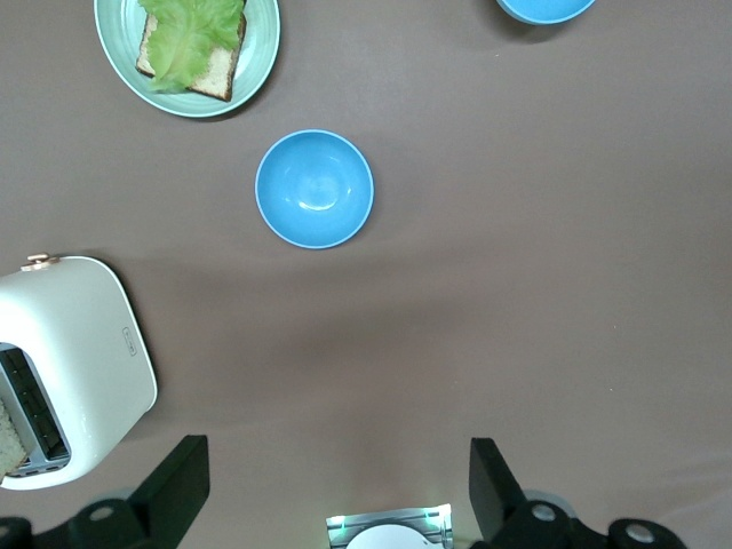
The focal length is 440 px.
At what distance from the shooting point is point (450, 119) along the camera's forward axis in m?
0.54

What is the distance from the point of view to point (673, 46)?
0.52 metres

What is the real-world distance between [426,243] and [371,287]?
3.68 inches

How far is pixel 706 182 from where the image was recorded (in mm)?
565

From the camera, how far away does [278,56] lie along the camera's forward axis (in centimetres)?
51.5

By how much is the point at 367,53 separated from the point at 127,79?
27.4 cm

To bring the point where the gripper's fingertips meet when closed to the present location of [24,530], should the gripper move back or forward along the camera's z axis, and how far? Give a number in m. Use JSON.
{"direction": "back", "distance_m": 0.067}

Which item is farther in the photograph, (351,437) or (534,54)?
(351,437)

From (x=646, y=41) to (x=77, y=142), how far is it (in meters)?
0.69

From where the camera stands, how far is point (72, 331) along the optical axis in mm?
467

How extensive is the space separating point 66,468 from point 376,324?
15.31 inches

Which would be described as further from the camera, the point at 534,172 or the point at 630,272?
the point at 630,272

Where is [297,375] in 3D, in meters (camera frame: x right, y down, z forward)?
(-0.101, 0.136, 0.626)

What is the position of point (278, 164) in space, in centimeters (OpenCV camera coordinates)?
(-10.8, -13.7, 52.4)

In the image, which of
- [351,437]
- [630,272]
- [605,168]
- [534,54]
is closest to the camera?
[534,54]

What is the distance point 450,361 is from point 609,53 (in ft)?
1.42

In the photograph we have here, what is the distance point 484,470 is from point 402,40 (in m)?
0.51

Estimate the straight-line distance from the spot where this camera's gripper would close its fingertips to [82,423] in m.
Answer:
0.43

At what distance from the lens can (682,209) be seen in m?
0.57

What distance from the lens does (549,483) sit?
2.254 feet

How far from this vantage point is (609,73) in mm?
528

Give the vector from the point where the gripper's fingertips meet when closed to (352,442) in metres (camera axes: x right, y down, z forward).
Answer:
(-0.014, 0.179, 0.493)

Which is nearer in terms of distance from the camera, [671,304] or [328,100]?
[328,100]

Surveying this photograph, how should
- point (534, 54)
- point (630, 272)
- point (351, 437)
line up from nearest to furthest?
point (534, 54)
point (630, 272)
point (351, 437)

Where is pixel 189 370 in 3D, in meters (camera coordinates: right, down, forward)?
(-0.253, 0.127, 0.620)

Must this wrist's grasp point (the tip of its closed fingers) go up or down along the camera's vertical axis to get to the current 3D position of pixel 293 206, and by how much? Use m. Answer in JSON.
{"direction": "up", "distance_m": 0.153}

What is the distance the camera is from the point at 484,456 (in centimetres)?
13.3
